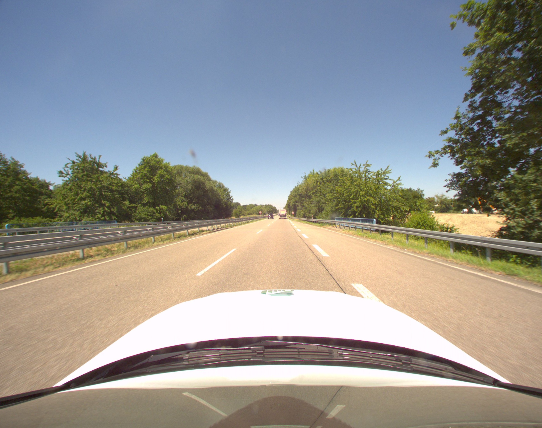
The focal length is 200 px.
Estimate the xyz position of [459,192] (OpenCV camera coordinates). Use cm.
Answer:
(938, -102, 1031)

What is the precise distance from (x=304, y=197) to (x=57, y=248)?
37348 mm

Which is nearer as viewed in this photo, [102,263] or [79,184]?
[102,263]

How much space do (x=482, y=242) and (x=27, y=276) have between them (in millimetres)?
13099

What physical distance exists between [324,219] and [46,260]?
24775 millimetres

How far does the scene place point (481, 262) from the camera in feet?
20.2

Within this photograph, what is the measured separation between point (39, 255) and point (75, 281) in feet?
7.82

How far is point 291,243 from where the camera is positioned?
11.0 m

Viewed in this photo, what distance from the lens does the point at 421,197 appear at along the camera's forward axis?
30.7 metres

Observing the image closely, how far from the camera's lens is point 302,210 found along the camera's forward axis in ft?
165

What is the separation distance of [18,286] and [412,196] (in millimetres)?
36083

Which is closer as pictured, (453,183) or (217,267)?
(217,267)

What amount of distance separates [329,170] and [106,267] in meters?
36.3

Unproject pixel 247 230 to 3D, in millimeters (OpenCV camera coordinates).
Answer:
(-2694, 1768, 20206)

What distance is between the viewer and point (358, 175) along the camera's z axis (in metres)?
28.7

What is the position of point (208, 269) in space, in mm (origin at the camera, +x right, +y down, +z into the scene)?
(-1853, 1562, 5651)

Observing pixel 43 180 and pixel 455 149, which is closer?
pixel 455 149

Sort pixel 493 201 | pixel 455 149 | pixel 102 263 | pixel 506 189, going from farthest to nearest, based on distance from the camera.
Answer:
pixel 455 149
pixel 493 201
pixel 506 189
pixel 102 263

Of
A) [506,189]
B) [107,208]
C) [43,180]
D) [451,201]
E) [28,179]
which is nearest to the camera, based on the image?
[506,189]

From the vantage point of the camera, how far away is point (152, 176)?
1459 inches

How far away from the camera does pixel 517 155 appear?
7385 mm

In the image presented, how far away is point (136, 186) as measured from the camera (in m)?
34.5

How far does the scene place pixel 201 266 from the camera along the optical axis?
6022 millimetres
